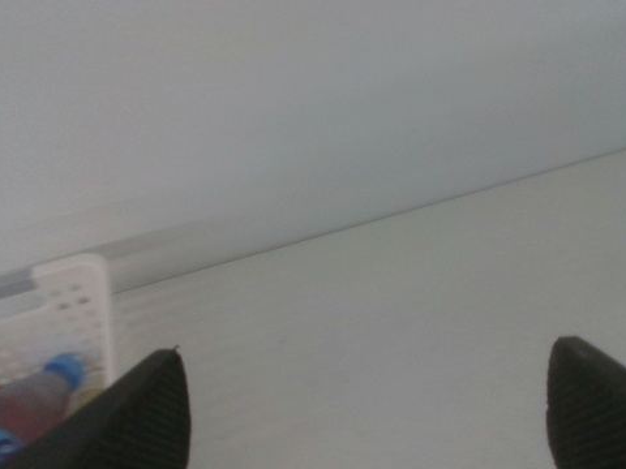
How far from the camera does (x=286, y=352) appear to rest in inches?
21.91

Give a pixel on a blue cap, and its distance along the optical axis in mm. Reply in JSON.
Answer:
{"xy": [61, 369], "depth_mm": 515}

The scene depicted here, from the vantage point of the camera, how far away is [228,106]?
0.512m

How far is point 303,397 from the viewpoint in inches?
20.54

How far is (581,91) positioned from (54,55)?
49.4 cm

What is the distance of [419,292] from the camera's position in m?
0.578

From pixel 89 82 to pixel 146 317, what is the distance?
0.811ft

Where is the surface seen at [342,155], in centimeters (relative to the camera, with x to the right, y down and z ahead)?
(2.9, -7.8, 58.4)

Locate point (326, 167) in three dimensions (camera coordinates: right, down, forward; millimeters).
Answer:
(14, -67, 590)

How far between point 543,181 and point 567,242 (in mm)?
94

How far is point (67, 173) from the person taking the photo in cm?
52.2

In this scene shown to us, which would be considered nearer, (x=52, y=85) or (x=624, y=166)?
(x=52, y=85)

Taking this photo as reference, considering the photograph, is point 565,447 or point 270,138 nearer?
point 565,447

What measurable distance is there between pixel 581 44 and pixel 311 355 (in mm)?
396

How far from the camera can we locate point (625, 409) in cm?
8.5

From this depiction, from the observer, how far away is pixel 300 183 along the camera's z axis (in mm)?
596

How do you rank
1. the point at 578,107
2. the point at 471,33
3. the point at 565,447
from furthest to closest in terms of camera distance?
the point at 578,107
the point at 471,33
the point at 565,447

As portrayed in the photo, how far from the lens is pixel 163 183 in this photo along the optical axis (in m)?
0.555
